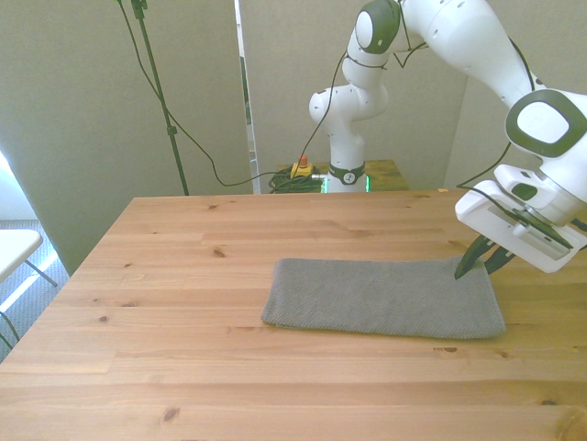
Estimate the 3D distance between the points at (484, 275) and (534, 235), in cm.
10.4
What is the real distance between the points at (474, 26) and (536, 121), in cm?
20.5
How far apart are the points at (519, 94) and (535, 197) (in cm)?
23.8
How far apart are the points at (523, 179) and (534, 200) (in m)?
0.035
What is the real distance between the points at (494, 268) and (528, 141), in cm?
21.7
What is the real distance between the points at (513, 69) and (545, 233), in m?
0.303
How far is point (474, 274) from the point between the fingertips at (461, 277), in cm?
2.2
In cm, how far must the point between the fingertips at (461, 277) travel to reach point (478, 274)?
2.8
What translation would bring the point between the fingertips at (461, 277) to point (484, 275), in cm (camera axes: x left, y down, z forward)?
-2.9, -0.7, -2.3
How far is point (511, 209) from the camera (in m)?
0.552
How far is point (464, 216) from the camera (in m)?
0.570
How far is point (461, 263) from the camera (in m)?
0.627
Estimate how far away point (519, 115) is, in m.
0.535
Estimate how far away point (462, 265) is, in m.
0.622
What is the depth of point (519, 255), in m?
0.592
